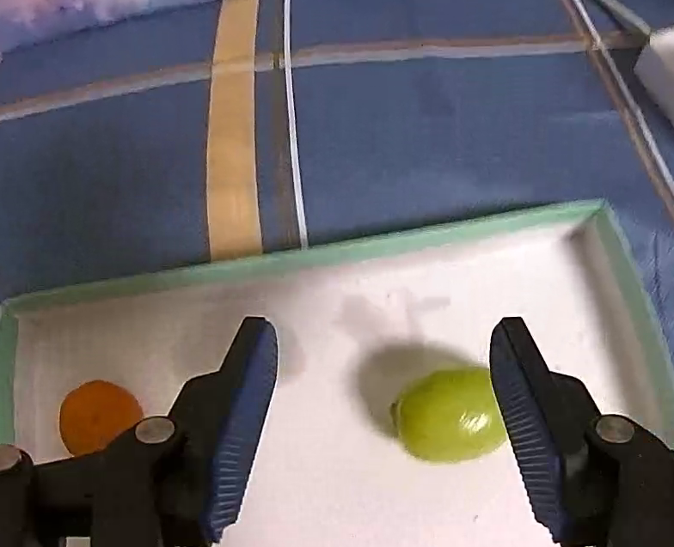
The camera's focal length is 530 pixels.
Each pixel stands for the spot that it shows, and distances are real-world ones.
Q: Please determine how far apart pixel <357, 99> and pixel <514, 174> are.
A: 9.3 centimetres
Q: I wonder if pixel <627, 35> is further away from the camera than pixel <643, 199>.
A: Yep
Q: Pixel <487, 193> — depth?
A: 24.8 centimetres
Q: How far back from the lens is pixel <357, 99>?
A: 27.3 centimetres
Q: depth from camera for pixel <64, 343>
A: 23.8 centimetres
